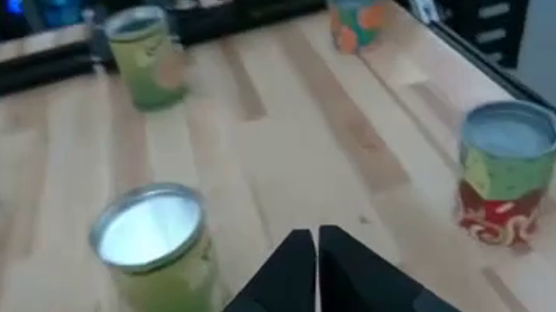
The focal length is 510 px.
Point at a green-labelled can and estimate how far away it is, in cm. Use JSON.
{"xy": [138, 30], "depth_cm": 54.8}
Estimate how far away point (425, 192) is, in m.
0.423
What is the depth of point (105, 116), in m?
0.597
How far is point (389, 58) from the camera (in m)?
0.595
